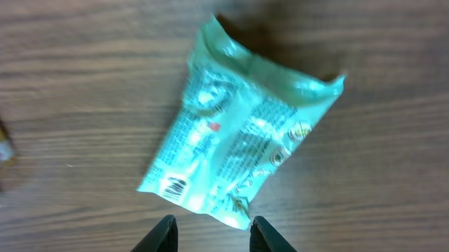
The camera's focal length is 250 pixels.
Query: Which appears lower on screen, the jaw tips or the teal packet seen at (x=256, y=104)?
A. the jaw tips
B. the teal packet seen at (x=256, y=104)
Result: A.
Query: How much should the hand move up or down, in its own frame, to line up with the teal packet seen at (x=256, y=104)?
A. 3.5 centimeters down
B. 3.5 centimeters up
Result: B.
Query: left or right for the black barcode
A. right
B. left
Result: B.
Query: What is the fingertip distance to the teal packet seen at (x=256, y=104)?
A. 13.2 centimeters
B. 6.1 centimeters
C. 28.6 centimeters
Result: B.
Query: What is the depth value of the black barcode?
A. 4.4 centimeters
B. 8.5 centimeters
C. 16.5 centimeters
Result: C.
